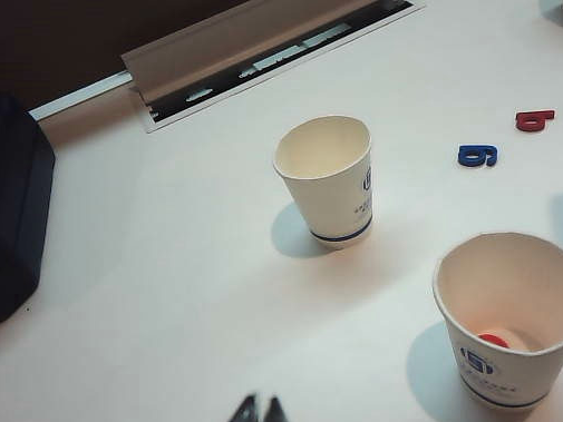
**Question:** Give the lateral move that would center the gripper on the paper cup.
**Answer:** right: 0.130 metres

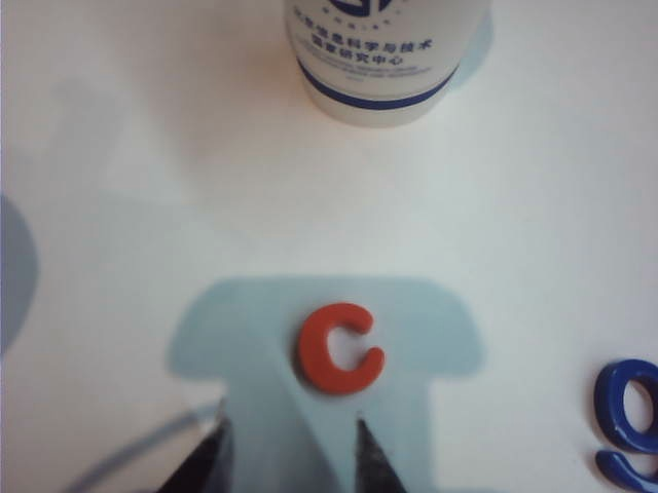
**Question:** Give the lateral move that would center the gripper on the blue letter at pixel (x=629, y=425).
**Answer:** right: 0.082 metres

